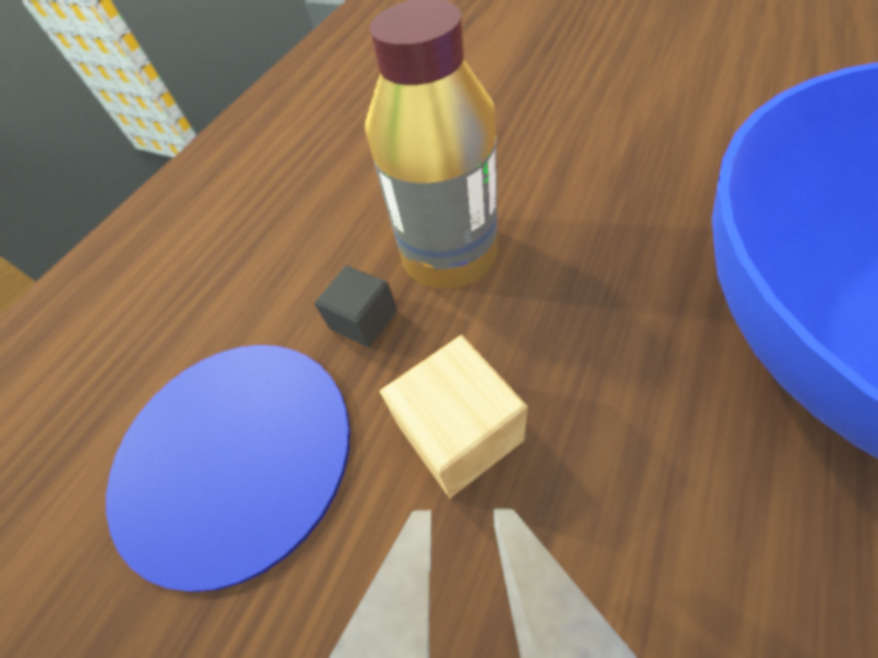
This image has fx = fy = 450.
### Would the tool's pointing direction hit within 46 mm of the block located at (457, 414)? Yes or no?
yes

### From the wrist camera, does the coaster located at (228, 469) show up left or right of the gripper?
left

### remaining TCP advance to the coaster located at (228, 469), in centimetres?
5.0 cm

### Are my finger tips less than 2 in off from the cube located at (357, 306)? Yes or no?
no

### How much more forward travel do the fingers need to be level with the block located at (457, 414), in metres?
0.020 m

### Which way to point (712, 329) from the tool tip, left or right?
right

